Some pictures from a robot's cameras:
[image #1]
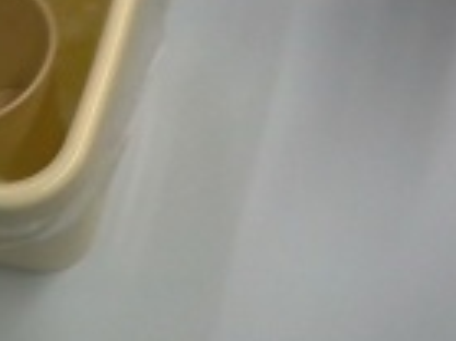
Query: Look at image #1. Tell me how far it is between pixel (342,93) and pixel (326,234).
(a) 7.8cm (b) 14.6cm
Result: (a)
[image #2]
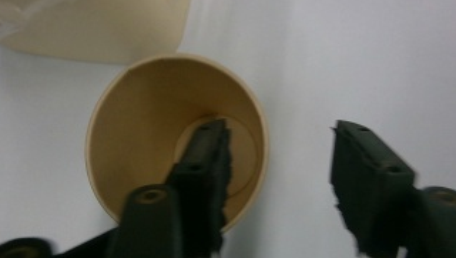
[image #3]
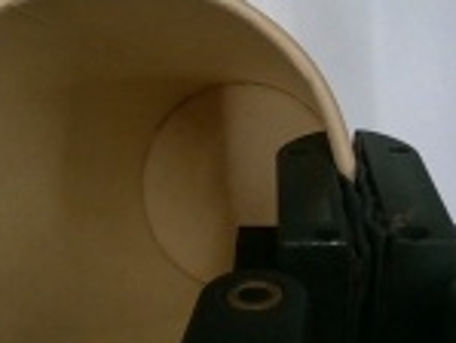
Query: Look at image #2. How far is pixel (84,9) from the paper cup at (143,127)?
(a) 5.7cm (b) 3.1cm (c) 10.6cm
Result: (a)
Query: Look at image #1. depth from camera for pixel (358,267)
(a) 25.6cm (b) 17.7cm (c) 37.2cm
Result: (c)
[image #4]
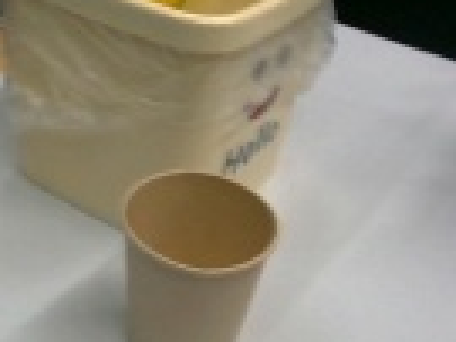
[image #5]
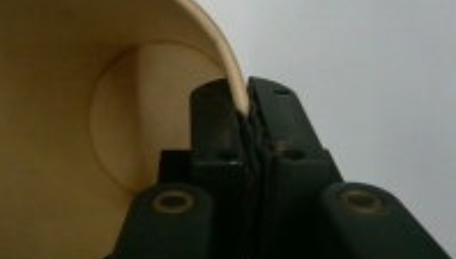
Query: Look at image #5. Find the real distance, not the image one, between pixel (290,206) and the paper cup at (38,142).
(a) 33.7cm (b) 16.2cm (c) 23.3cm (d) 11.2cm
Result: (d)
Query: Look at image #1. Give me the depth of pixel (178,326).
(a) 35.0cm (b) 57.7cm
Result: (a)
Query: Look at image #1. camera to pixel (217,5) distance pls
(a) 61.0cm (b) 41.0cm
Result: (b)
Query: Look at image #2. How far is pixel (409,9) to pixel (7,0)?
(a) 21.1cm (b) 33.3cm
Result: (a)
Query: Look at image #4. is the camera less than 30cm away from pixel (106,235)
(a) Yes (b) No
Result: (b)
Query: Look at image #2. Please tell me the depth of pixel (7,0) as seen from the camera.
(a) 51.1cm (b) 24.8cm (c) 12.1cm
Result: (c)
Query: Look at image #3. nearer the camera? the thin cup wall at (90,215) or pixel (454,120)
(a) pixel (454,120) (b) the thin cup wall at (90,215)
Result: (b)
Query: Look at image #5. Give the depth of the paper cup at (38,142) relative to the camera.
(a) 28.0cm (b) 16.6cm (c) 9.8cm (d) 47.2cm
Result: (b)
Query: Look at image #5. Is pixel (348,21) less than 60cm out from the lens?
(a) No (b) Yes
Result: (b)
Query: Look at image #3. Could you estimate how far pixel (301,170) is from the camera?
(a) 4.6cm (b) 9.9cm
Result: (b)
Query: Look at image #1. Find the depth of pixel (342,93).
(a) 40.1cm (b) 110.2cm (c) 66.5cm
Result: (a)
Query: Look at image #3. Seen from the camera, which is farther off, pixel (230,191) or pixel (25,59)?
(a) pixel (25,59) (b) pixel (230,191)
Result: (b)
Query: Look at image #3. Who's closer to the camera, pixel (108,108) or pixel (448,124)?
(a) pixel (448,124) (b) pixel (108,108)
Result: (b)
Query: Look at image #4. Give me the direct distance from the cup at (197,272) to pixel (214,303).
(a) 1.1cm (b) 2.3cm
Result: (b)
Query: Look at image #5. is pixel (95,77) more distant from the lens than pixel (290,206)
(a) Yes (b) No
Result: (a)
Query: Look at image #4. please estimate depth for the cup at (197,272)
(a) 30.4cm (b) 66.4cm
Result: (a)
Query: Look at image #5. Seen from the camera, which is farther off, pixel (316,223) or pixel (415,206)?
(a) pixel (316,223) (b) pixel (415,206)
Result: (b)
